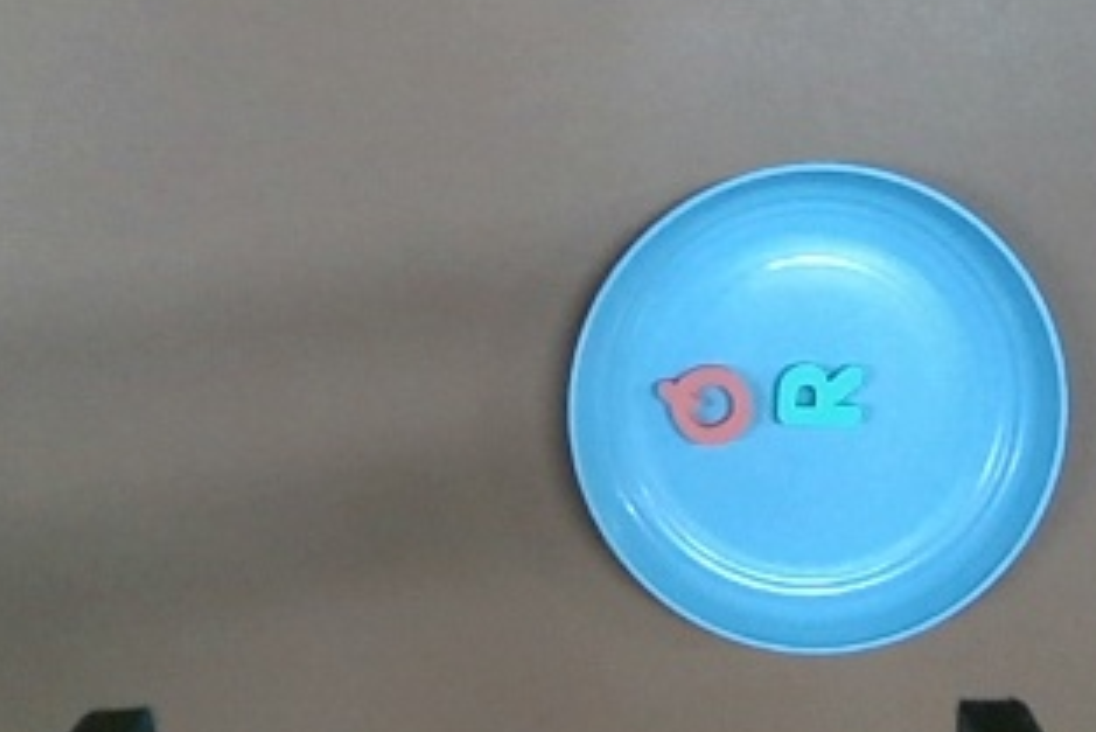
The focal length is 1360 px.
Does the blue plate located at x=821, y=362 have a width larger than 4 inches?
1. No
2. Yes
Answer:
2
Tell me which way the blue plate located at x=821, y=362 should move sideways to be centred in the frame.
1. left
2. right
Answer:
1
